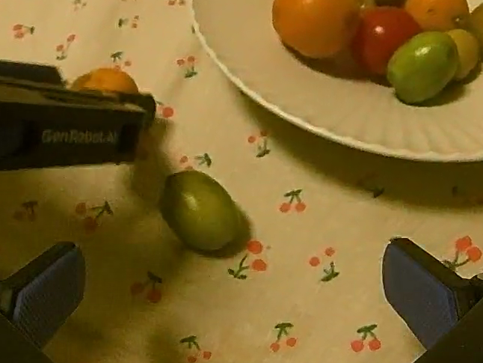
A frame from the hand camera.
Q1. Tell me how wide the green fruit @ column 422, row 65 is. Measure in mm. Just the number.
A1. 36

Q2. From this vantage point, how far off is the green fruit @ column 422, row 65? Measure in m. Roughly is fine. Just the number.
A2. 0.23

